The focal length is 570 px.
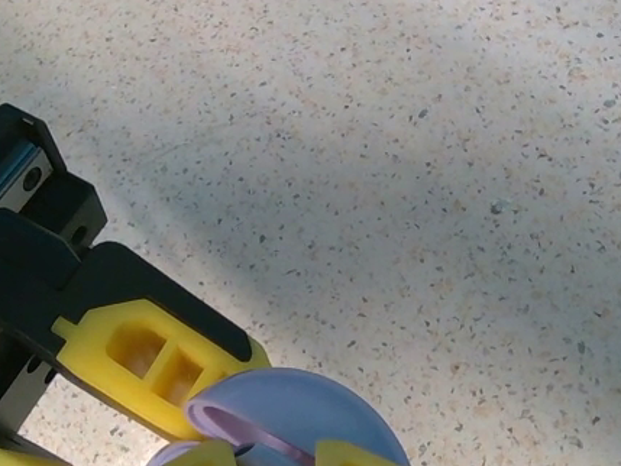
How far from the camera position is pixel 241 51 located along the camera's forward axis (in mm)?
348

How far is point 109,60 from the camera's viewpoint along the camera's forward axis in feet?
1.230

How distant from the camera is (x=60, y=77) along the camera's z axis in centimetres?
38.1

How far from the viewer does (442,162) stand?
289 mm

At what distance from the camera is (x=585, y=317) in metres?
0.247

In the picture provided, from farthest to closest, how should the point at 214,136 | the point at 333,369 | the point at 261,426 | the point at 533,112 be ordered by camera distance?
1. the point at 214,136
2. the point at 533,112
3. the point at 333,369
4. the point at 261,426

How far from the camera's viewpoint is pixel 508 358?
0.248 meters

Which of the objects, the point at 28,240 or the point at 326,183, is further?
the point at 326,183

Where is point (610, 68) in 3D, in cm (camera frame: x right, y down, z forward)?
(14.4, -7.9, 28.6)

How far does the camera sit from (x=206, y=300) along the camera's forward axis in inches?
11.51

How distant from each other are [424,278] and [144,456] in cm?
16.2

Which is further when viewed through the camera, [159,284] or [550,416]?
[550,416]

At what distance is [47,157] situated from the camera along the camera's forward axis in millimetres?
126

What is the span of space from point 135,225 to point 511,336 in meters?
0.207

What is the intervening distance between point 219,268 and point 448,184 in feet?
0.405

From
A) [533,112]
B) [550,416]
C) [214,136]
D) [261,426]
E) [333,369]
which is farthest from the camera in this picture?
[214,136]

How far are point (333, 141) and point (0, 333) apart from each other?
21.6 centimetres

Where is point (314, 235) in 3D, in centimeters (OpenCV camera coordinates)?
(0.2, 0.1, 29.1)

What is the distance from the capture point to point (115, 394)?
105 mm

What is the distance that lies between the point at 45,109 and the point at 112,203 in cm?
10.0

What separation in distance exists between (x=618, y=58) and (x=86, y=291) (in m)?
0.280

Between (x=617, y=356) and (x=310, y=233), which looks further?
(x=310, y=233)

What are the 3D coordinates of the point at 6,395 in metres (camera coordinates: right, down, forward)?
(-0.075, 0.040, 0.132)
